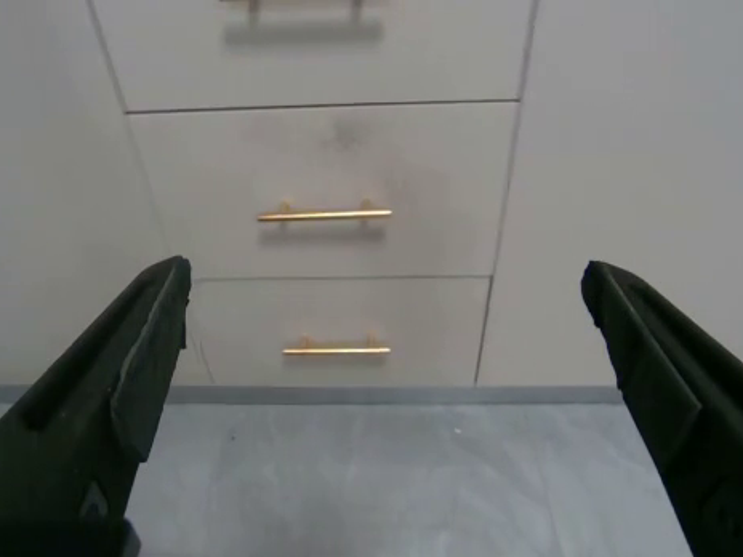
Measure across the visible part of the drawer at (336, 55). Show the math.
True size ≈ 40.7 cm
Edge pixels: (111, 55), (522, 55)
Apparent size = 522 - 111 = 411 px
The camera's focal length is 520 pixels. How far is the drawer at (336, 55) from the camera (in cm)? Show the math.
Distance from the camera = focal length * true size / apparent size = 520 * 40.7 / 411 = 51.5 cm
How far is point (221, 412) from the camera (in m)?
0.864
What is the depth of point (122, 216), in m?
0.636
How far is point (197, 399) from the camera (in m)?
0.887
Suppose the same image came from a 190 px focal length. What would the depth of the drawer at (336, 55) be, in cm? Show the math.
Distance from the camera = focal length * true size / apparent size = 190 * 40.7 / 411 = 18.8 cm
